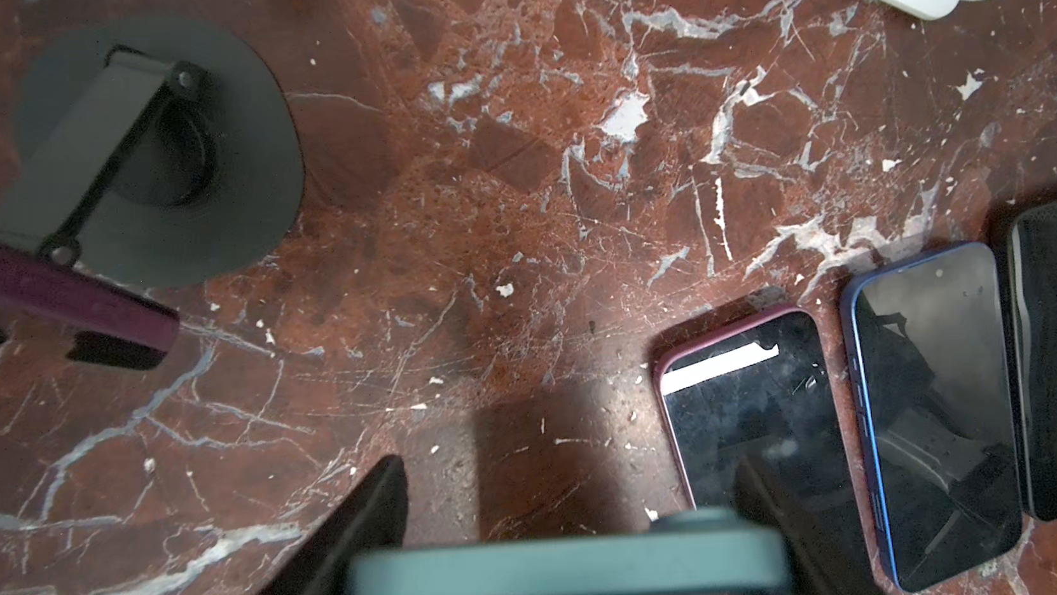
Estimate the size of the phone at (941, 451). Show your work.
True size ≈ 14.5 cm
Edges: (913, 259), (960, 572)
Size in pixels = √((960 − 913)² + (572 − 259)²) = 317 px
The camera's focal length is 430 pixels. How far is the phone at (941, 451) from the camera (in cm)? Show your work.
Depth = focal length × true size ÷ size in pixels = 430 × 14.5 ÷ 317 = 19.7 cm
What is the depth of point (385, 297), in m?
0.159
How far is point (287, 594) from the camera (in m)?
0.060
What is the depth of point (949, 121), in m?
0.189
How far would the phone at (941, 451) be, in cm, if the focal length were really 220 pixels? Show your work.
Depth = focal length × true size ÷ size in pixels = 220 × 14.5 ÷ 317 = 10.1 cm
